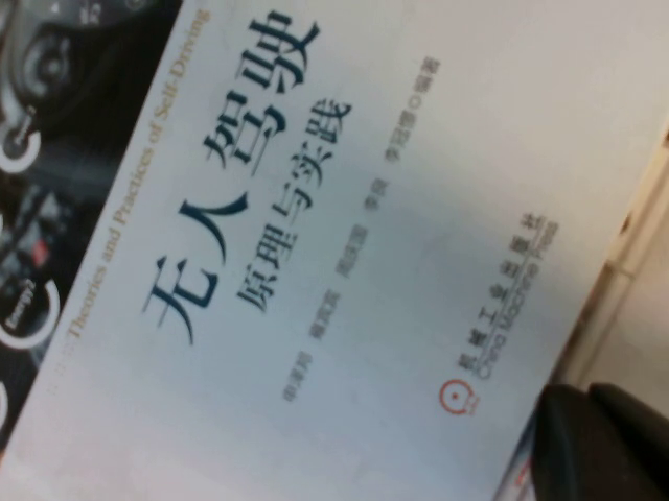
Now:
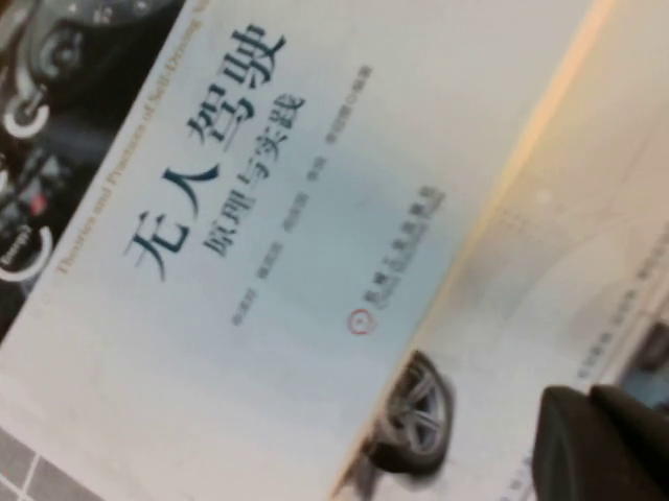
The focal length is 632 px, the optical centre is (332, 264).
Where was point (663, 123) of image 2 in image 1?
out of view
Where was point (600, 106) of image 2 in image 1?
out of view
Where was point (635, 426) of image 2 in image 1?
on the gripper
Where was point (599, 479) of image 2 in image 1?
on the gripper
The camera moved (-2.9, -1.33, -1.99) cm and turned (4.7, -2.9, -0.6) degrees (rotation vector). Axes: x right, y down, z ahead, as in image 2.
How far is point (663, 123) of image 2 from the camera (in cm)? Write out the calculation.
Same point in image 1: out of view, so can't triangulate
Depth: about 15.2 cm
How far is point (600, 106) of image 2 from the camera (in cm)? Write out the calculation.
Same point in image 1: out of view, so can't triangulate
Depth: about 15.9 cm
